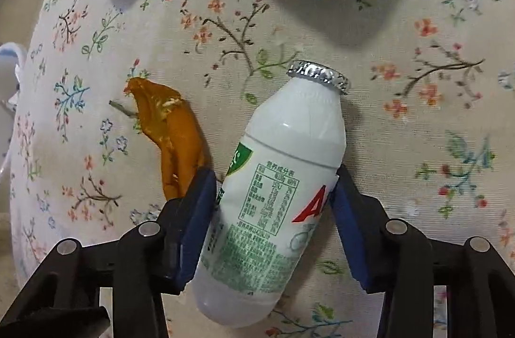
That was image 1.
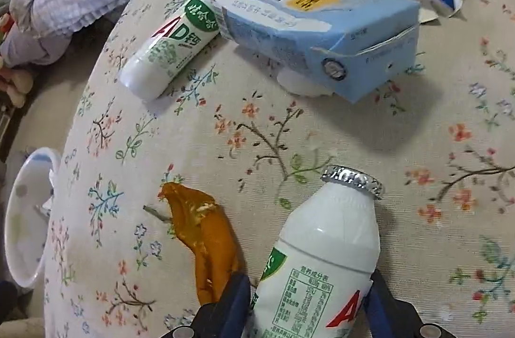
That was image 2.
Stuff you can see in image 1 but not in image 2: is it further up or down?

down

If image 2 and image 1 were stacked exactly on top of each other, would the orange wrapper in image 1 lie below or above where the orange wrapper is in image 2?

above

